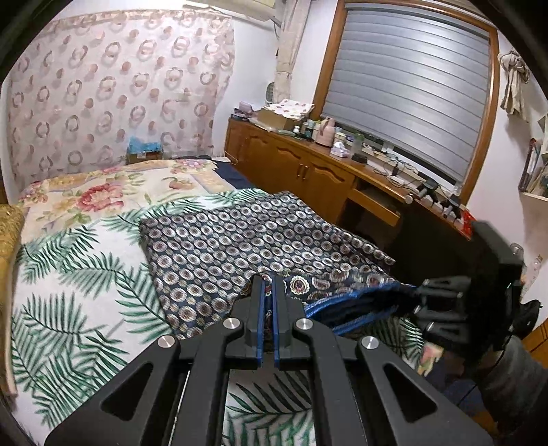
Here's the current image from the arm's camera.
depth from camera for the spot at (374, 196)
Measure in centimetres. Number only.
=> 113.2
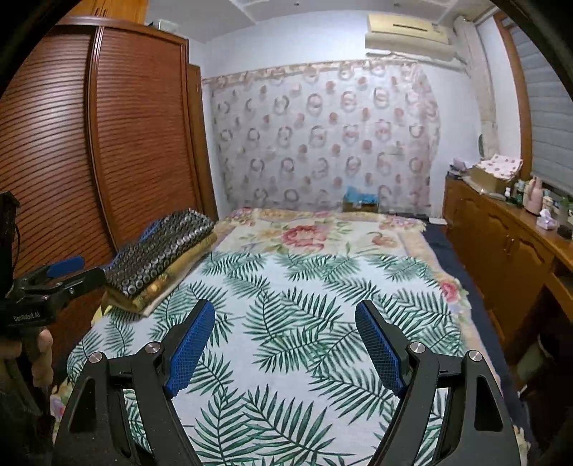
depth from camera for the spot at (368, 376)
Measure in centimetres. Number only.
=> 26.3
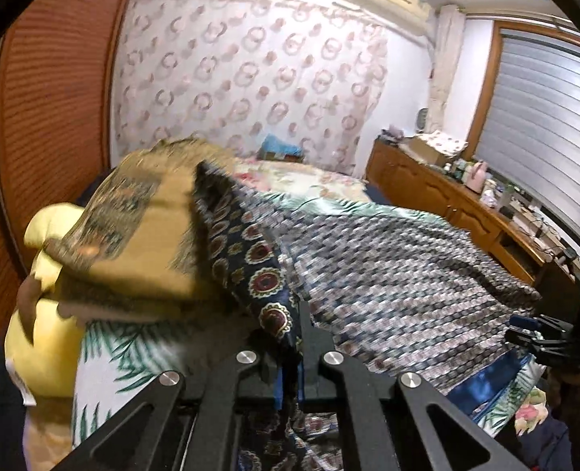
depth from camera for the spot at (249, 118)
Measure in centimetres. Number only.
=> 181.3
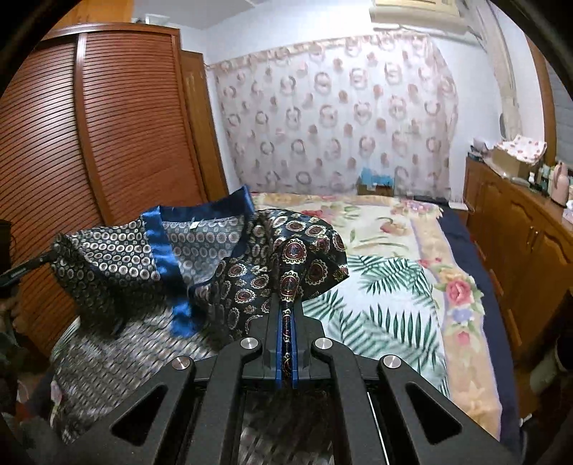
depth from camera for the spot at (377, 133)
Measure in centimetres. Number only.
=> 161.8
